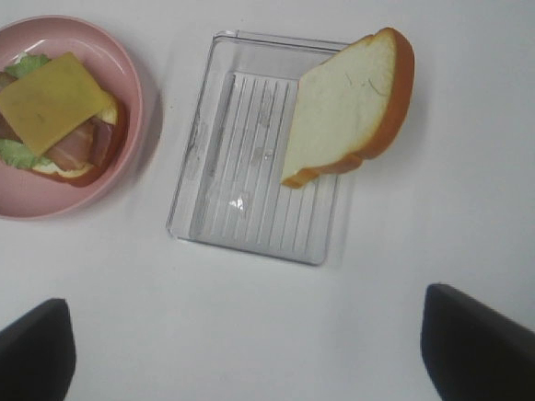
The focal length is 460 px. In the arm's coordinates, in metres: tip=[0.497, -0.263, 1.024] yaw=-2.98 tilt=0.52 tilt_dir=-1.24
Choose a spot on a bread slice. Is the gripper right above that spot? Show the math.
Bread slice: pixel (354, 97)
Going straight down, the gripper lands at: (263, 287)
Error right in the picture ≈ 0.069 m
Error up in the picture ≈ 0.146 m
Picture right, in the arm's axes = (cos(yaw), sin(yaw)) = (cos(-2.98), sin(-2.98)) = (-0.987, -0.161)
Picture up, in the arm's axes = (-sin(yaw), cos(yaw)) = (0.161, -0.987)
Move = error right × picture right + error up × picture up = 0.069 × (-0.987, -0.161) + 0.146 × (0.161, -0.987) = (-0.045, -0.155) m
New position = tip + move = (0.497, -0.263) + (-0.045, -0.155) = (0.452, -0.418) m
Length of the move = √((-0.045)² + (-0.155)²) = 0.161 m
Lined up (within 0.02 m)? 0.161 ≥ 0.02, so no
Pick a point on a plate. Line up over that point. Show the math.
Plate: pixel (4, 190)
Going straight down, the gripper lands at: (263, 287)
Error right in the picture ≈ -0.249 m
Error up in the picture ≈ 0.090 m
Picture right, in the arm's axes = (cos(yaw), sin(yaw)) = (cos(-2.98), sin(-2.98)) = (-0.987, -0.161)
Picture up, in the arm's axes = (-sin(yaw), cos(yaw)) = (0.161, -0.987)
Move = error right × picture right + error up × picture up = -0.249 × (-0.987, -0.161) + 0.090 × (0.161, -0.987) = (0.260, -0.049) m
New position = tip + move = (0.497, -0.263) + (0.260, -0.049) = (0.757, -0.312) m
Length of the move = √(0.260² + (-0.049)²) = 0.265 m
Lined up before moving (within 0.02 m)? 0.265 ≥ 0.02, so no
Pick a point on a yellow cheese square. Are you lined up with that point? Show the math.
Yellow cheese square: pixel (51, 100)
Going straight down, the gripper lands at: (263, 287)
Error right in the picture ≈ -0.197 m
Error up in the picture ≈ 0.171 m
Picture right, in the arm's axes = (cos(yaw), sin(yaw)) = (cos(-2.98), sin(-2.98)) = (-0.987, -0.161)
Picture up, in the arm's axes = (-sin(yaw), cos(yaw)) = (0.161, -0.987)
Move = error right × picture right + error up × picture up = -0.197 × (-0.987, -0.161) + 0.171 × (0.161, -0.987) = (0.222, -0.137) m
New position = tip + move = (0.497, -0.263) + (0.222, -0.137) = (0.719, -0.400) m
Length of the move = √(0.222² + (-0.137)²) = 0.261 m
Lined up (within 0.02 m)? 0.261 ≥ 0.02, so no
